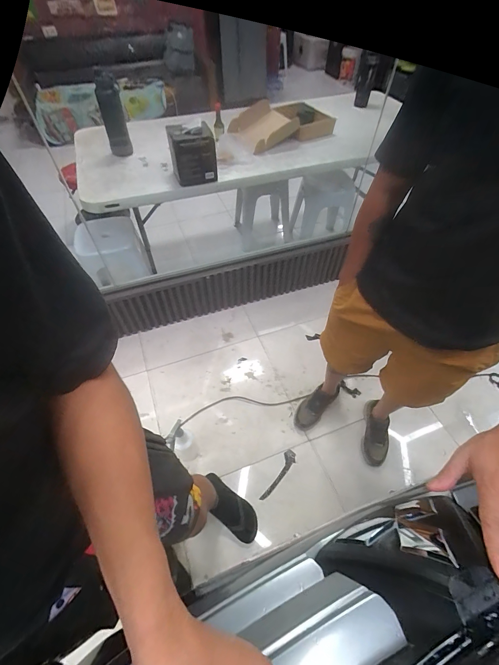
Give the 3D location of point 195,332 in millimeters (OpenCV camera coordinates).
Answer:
(-296, 1, 1677)

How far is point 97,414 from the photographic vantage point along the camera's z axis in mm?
295

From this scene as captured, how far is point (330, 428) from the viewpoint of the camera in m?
1.376

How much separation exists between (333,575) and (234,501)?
929mm

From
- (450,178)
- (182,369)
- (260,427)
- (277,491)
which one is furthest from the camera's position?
(182,369)

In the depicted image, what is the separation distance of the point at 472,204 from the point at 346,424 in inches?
41.70

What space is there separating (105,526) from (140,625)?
0.074m

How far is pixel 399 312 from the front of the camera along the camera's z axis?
0.707 m

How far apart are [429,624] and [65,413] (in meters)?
0.383

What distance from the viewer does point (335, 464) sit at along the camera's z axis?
4.161 ft

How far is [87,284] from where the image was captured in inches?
12.04

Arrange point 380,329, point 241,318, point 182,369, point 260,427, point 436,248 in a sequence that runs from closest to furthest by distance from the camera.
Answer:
point 436,248, point 380,329, point 260,427, point 182,369, point 241,318

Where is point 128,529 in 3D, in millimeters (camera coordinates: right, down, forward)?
(-99, 161, 249)

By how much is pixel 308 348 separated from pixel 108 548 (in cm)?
144.1

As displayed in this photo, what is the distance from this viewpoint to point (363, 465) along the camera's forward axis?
1.250m

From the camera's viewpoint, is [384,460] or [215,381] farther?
[215,381]

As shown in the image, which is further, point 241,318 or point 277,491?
point 241,318

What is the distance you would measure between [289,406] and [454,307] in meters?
0.913

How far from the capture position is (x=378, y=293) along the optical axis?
74.1 centimetres

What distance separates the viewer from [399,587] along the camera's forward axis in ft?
0.983

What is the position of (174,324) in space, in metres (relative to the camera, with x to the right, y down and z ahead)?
(-0.421, -0.046, 1.711)

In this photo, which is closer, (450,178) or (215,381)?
(450,178)

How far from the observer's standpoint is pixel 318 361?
61.28 inches
